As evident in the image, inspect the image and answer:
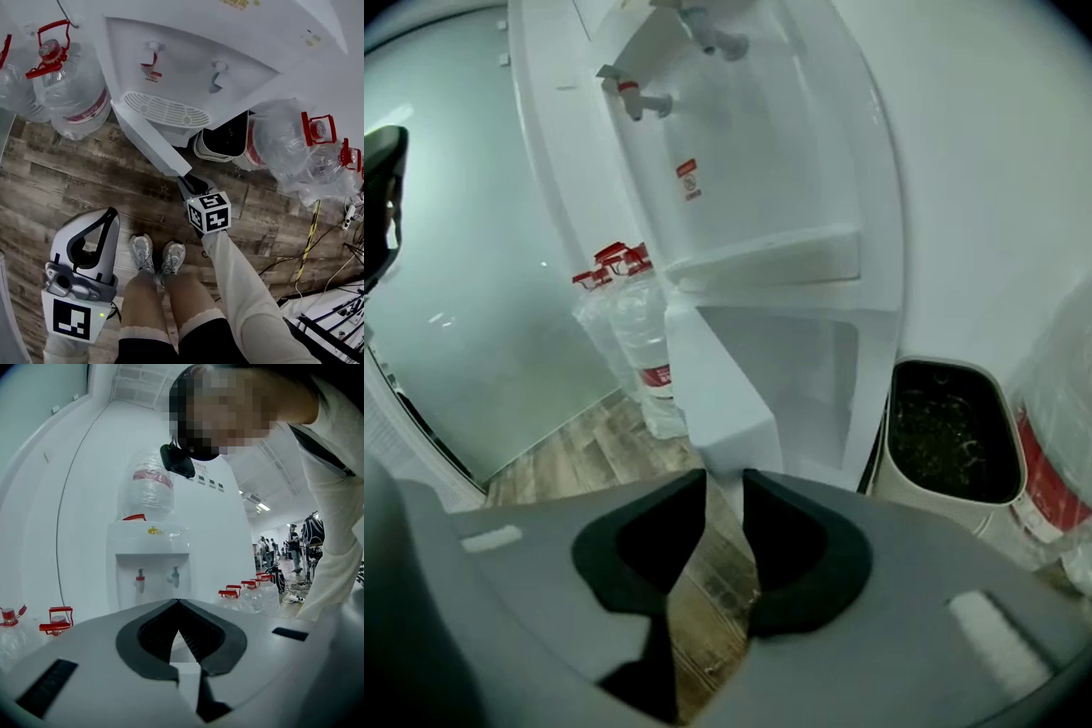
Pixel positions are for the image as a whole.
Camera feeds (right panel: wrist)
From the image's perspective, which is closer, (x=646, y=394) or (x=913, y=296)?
(x=913, y=296)

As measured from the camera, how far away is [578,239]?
65.5 centimetres

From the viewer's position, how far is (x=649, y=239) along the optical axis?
259 millimetres

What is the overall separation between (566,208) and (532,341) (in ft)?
1.72

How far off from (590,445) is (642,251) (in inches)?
26.30

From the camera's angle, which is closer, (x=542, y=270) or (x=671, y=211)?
(x=671, y=211)

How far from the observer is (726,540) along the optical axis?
34.5 cm

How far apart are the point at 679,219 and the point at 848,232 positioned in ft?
0.68

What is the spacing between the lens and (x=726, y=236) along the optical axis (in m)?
0.21

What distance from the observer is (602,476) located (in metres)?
0.55

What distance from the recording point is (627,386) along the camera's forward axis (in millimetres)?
751

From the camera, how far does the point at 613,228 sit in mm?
716

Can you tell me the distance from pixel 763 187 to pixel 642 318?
35.5cm

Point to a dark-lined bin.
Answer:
[952, 426]

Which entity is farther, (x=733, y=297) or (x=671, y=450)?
(x=671, y=450)

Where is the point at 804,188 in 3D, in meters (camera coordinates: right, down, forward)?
(0.062, -0.141, 0.139)

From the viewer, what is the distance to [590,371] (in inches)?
32.48

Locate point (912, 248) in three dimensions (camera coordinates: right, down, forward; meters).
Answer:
(0.301, -0.188, 0.263)
